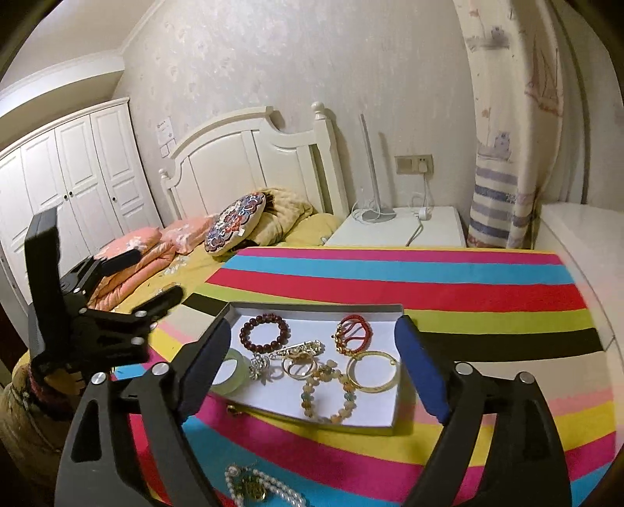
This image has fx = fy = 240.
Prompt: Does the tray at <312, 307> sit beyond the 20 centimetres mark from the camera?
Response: Yes.

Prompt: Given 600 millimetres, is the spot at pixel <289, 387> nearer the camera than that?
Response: Yes.

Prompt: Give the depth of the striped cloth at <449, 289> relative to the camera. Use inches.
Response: 13.5 inches.

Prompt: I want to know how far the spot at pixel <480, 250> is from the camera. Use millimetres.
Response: 400 millimetres.

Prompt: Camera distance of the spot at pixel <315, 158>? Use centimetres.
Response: 112.7 centimetres.

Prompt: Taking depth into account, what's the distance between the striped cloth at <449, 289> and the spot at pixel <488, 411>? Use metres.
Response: 0.330 metres.

